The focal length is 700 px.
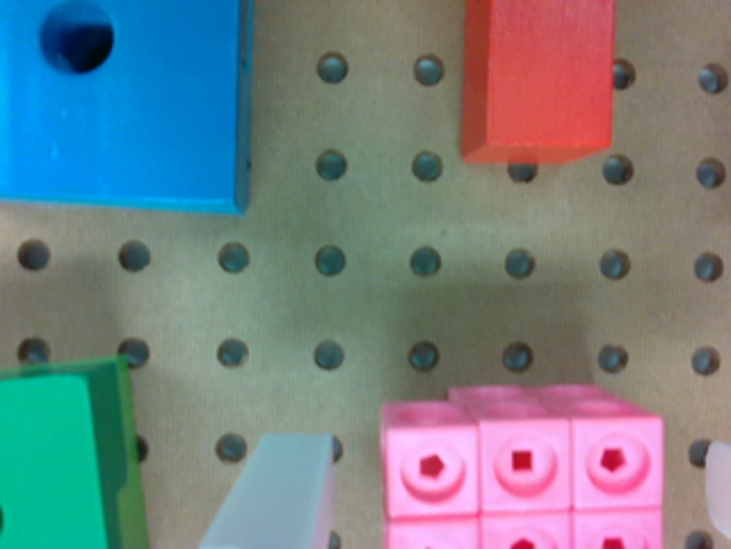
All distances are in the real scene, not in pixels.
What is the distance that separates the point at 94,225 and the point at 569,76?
0.401 feet

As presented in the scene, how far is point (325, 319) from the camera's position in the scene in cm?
18.5

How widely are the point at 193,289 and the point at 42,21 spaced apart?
7.1 cm

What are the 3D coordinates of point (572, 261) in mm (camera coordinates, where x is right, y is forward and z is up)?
(55, 188, 3)

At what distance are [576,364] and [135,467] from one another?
0.387ft

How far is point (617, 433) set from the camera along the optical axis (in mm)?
149

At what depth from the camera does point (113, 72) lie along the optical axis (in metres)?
0.153

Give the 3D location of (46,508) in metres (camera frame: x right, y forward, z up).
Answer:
(-0.070, 0.154, -0.051)

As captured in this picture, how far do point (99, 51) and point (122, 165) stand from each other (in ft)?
0.128

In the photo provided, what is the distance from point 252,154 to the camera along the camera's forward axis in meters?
0.183

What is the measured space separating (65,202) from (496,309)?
11.2 cm

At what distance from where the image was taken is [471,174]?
0.610ft

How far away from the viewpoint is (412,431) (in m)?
0.147

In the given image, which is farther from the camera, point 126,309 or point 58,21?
point 126,309

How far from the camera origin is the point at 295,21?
0.183 metres

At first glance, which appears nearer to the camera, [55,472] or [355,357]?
[55,472]

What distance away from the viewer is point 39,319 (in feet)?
0.598

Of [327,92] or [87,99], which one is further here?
[327,92]

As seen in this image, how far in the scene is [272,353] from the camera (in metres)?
0.185

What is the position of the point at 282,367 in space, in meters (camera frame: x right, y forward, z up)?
(-0.022, 0.185, -0.025)

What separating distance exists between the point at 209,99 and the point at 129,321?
6.4cm
